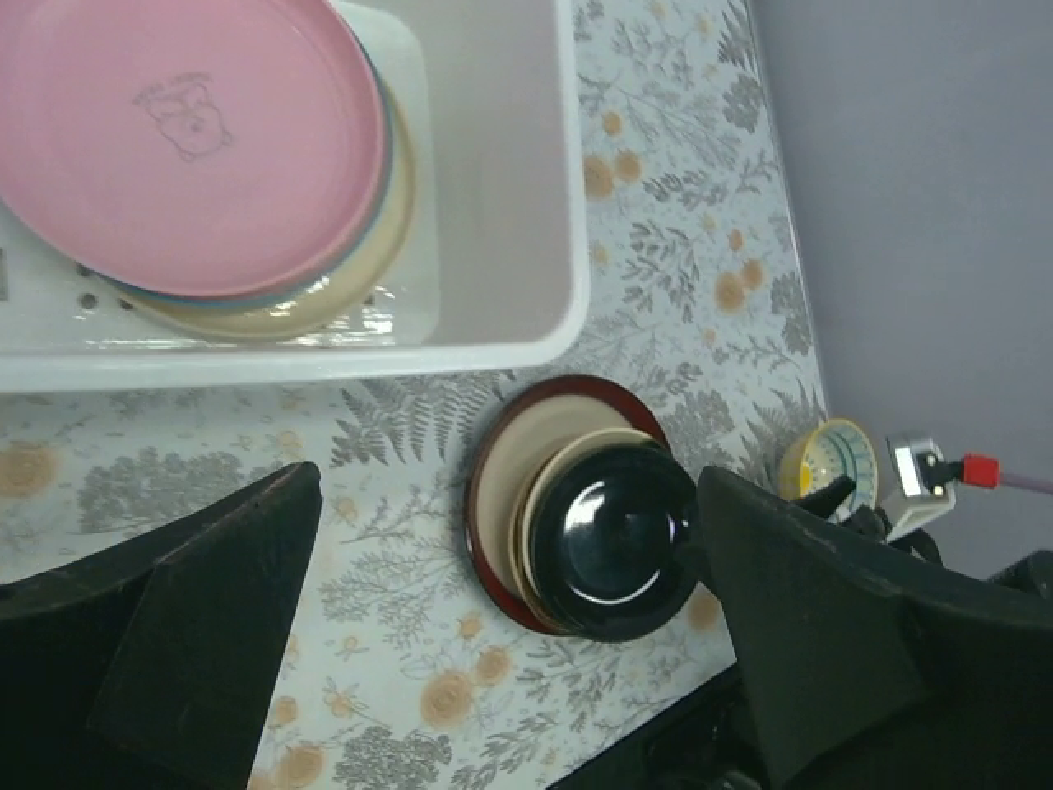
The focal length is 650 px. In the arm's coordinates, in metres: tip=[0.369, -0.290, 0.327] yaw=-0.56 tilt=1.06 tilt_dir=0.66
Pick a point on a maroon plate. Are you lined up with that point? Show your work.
Maroon plate: pixel (601, 390)
Spot straight below the gripper: (259, 459)
Error right in the picture: about 0.257 m
Error up in the picture: about 0.056 m
Picture right, in the arm's axes = (cos(yaw), sin(yaw)) = (cos(-0.56), sin(-0.56)) = (0.847, -0.531)
Picture up, in the arm's axes = (-sin(yaw), cos(yaw)) = (0.531, 0.847)
Move = error right * picture right + error up * picture up = 0.257 * (0.847, -0.531) + 0.056 * (0.531, 0.847) = (0.247, -0.089) m
New position = tip + move = (0.369, -0.290) + (0.247, -0.089) = (0.616, -0.379) m
Distance to move = sqrt(0.247^2 + (-0.089)^2) = 0.263 m
Lined up (within 0.02 m)? 0.263 >= 0.02, so no
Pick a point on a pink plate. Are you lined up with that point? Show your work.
Pink plate: pixel (194, 144)
Spot straight below the gripper: (259, 459)
Error right in the picture: about -0.050 m
Error up in the picture: about 0.173 m
Picture right, in the arm's axes = (cos(yaw), sin(yaw)) = (cos(-0.56), sin(-0.56)) = (0.847, -0.531)
Picture up, in the arm's axes = (-sin(yaw), cos(yaw)) = (0.531, 0.847)
Move = error right * picture right + error up * picture up = -0.050 * (0.847, -0.531) + 0.173 * (0.531, 0.847) = (0.050, 0.173) m
New position = tip + move = (0.369, -0.290) + (0.050, 0.173) = (0.419, -0.117) m
Distance to move = sqrt(0.050^2 + 0.173^2) = 0.180 m
Lined up (within 0.02 m)? 0.180 >= 0.02, so no
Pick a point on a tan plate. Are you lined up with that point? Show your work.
Tan plate: pixel (313, 308)
Spot straight below the gripper: (259, 459)
Error right in the picture: about 0.017 m
Error up in the picture: about 0.089 m
Picture right, in the arm's axes = (cos(yaw), sin(yaw)) = (cos(-0.56), sin(-0.56)) = (0.847, -0.531)
Picture up, in the arm's axes = (-sin(yaw), cos(yaw)) = (0.531, 0.847)
Move = error right * picture right + error up * picture up = 0.017 * (0.847, -0.531) + 0.089 * (0.531, 0.847) = (0.062, 0.066) m
New position = tip + move = (0.369, -0.290) + (0.062, 0.066) = (0.431, -0.224) m
Distance to move = sqrt(0.062^2 + 0.066^2) = 0.091 m
Lined up (within 0.02 m)? 0.091 >= 0.02, so no
